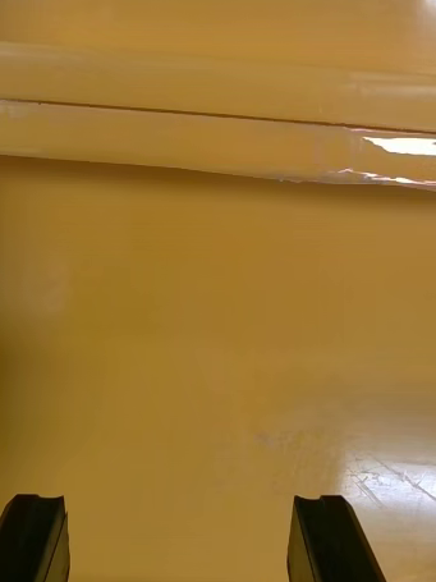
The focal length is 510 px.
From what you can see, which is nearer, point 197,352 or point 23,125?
point 23,125

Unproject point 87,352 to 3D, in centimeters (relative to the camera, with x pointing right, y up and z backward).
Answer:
(-6.1, -2.8, -23.2)

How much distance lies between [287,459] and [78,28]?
0.215 meters

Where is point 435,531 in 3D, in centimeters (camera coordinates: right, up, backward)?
(11.1, -12.3, -27.1)

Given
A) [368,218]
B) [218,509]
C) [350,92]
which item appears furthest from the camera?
[218,509]

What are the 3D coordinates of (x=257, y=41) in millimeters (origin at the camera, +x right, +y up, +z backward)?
(15, 96, -191)

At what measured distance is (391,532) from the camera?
0.887 feet

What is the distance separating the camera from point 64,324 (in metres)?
0.227

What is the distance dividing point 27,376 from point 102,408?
3.9cm

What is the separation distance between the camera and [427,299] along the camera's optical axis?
9.03 inches

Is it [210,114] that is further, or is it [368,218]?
[368,218]

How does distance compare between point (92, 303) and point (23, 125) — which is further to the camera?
point (92, 303)

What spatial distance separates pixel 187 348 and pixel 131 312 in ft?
0.101

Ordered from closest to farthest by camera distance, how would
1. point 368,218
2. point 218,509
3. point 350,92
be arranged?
point 350,92 < point 368,218 < point 218,509

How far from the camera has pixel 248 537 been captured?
0.270 m

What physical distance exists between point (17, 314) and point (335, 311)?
14.4 centimetres

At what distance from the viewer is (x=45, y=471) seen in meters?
0.253

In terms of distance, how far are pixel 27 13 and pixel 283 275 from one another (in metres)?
0.148

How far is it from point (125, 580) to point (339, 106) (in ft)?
0.866

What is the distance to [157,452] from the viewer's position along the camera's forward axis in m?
0.251

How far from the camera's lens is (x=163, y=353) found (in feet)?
0.767

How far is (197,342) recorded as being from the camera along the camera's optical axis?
0.762 ft

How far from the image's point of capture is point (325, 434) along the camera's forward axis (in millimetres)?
250
